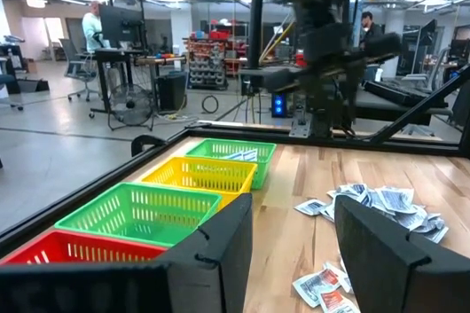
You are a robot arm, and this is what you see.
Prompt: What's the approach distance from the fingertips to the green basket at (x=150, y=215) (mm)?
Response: 251 mm.

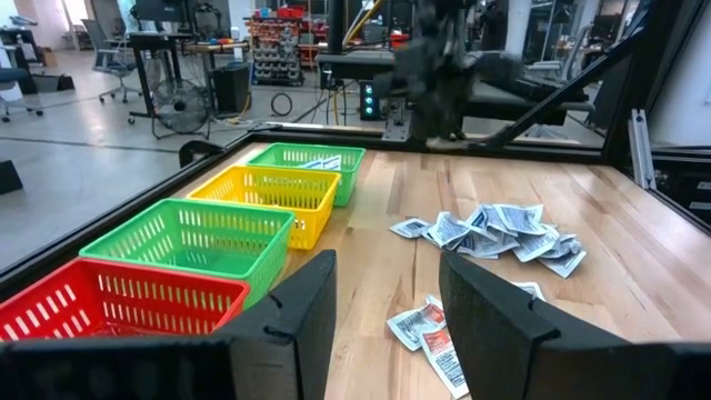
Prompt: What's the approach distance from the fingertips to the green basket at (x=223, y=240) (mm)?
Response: 255 mm.

